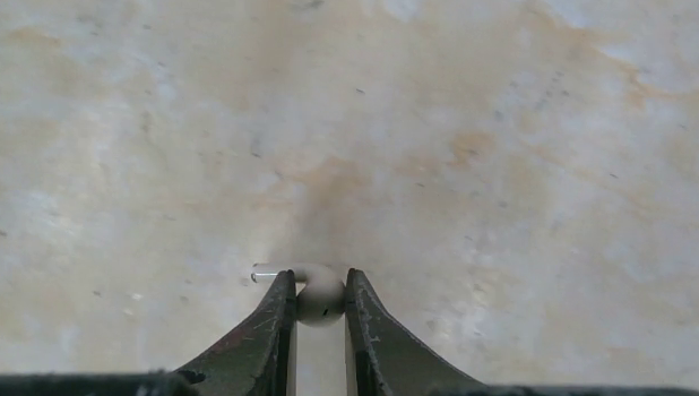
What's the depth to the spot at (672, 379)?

about 17.1 centimetres

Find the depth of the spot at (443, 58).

about 17.0 centimetres

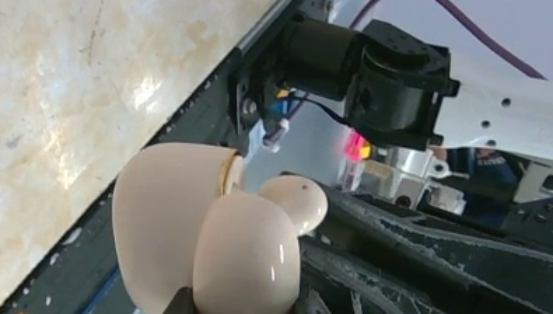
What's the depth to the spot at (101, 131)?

about 34.0 centimetres

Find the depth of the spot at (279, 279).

about 12.3 centimetres

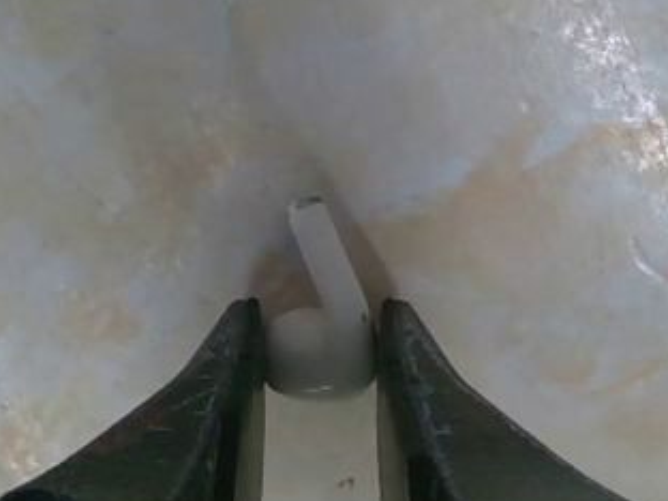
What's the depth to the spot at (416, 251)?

about 14.9 centimetres

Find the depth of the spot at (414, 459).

about 8.8 centimetres

